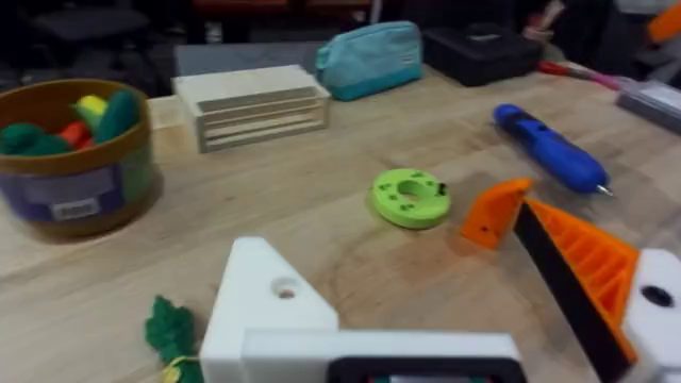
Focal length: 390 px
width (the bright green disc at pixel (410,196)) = 8.8 cm
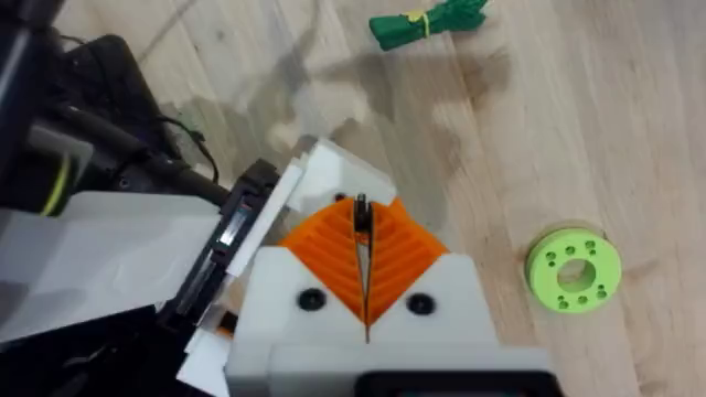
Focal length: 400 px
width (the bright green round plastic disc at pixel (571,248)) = 9.2 cm
